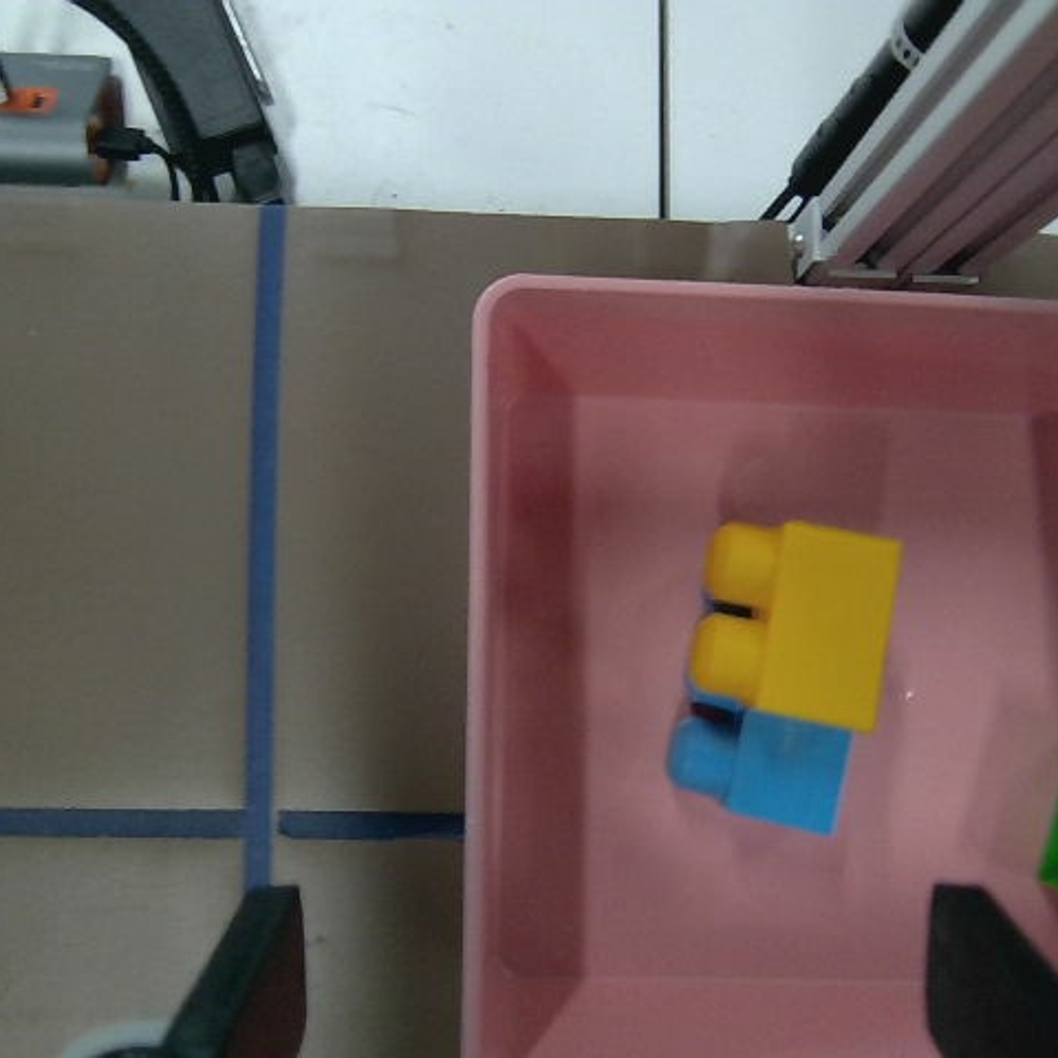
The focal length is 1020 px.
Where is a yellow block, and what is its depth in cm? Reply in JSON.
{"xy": [805, 660], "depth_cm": 31.5}
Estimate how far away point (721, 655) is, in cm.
32.0
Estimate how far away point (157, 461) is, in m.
0.377
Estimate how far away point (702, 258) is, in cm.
39.6
